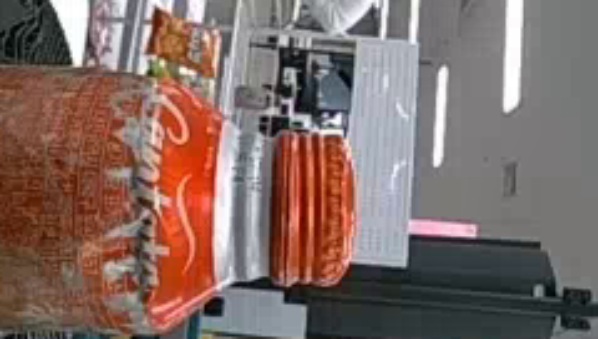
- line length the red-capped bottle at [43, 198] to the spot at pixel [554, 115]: 3.96 meters.
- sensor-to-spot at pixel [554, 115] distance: 3.66 meters.
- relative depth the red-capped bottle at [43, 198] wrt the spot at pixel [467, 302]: -1.40 meters.
